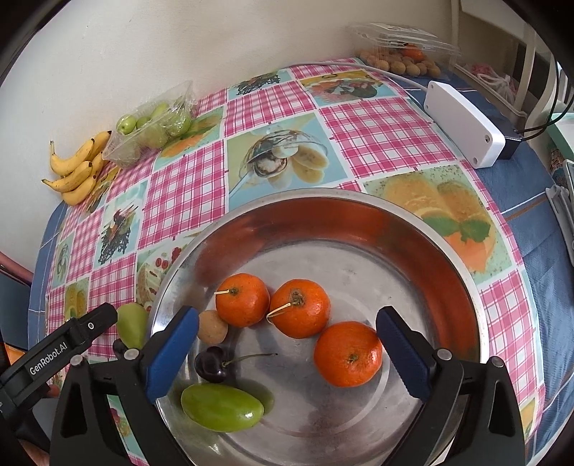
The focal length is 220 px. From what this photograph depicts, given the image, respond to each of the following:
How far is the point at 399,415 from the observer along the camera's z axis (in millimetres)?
100

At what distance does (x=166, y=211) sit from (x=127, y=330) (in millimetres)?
141

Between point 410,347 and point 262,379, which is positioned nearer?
point 410,347

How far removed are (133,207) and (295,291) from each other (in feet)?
0.87

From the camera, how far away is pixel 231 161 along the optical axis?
0.23 metres

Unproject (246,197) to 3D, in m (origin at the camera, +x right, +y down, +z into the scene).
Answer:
(-0.037, -0.046, 0.201)

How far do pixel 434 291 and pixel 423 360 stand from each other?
0.242ft

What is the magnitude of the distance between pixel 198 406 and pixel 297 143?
0.25m

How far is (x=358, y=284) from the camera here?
145 mm

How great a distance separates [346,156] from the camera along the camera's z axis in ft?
0.64

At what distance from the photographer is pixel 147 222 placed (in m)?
0.23

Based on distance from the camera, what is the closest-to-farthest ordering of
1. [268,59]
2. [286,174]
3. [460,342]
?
[460,342], [286,174], [268,59]

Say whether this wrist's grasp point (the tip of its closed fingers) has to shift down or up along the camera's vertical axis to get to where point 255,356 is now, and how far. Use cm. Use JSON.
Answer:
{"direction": "down", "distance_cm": 4.2}

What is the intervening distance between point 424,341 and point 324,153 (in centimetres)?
18.5

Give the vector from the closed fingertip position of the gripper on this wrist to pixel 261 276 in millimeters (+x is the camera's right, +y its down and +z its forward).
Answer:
(-20, -14, 35)

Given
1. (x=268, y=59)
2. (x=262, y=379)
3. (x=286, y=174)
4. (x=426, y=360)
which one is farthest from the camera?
(x=268, y=59)

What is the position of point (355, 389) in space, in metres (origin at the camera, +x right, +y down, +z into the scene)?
(0.046, 0.095, 0.118)

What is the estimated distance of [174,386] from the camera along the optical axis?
12.9cm

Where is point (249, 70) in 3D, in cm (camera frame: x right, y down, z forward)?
(-6.8, -33.4, 31.4)

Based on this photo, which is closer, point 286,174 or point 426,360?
point 426,360

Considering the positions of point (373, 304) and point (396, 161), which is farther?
point (396, 161)

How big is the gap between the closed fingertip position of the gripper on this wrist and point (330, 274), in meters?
0.04

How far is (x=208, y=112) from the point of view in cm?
31.0

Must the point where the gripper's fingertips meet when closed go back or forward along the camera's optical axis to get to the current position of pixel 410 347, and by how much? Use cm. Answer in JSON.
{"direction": "back", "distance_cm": 5.9}

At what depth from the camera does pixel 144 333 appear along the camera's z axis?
5.78 inches

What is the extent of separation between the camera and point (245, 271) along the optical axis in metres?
0.17

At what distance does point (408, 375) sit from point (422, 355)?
0.48 inches
